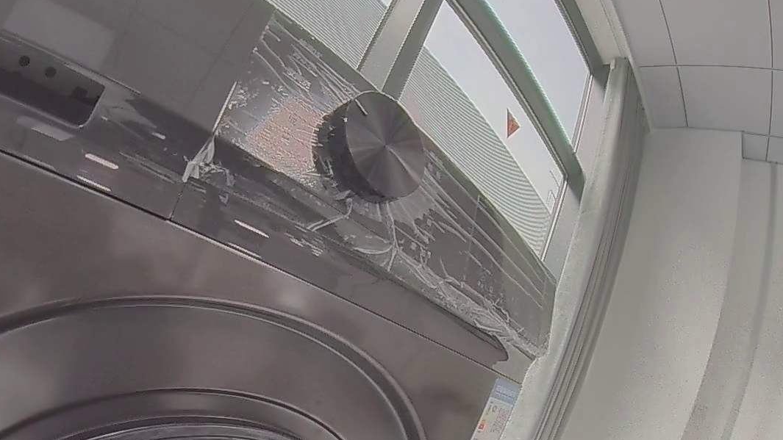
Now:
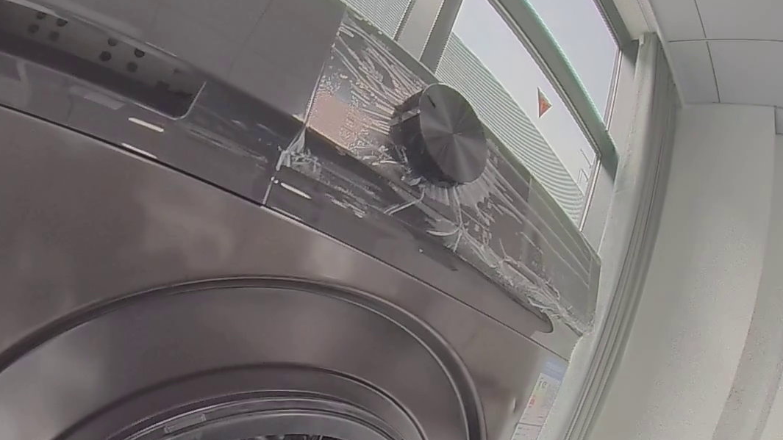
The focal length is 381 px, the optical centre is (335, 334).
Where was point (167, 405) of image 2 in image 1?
[73, 427]
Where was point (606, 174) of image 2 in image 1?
[573, 195]
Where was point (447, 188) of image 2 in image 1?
[378, 203]
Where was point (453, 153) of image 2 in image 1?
[385, 166]
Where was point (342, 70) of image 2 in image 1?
[262, 76]
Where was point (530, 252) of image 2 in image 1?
[475, 271]
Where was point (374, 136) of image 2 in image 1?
[297, 148]
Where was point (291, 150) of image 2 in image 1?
[199, 160]
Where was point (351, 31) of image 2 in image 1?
[278, 34]
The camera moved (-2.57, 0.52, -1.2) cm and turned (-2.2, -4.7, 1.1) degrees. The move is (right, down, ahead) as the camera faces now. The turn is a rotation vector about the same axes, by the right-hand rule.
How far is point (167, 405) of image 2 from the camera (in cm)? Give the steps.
Match in image 1: (73, 427)
Lens distortion: too large to triangulate
Estimated depth ≈ 17.9 cm
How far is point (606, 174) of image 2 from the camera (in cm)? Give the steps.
Match in image 1: (573, 195)
Lens distortion: too large to triangulate
Estimated depth ≈ 170.7 cm
